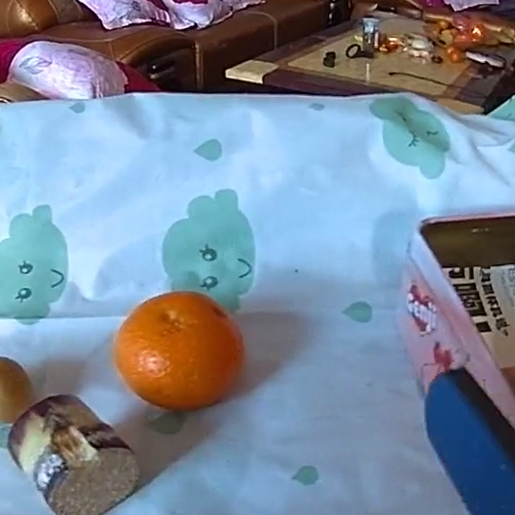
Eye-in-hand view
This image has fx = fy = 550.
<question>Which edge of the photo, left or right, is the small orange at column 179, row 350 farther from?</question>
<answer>right</answer>
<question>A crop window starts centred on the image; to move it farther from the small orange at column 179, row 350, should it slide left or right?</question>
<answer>right</answer>
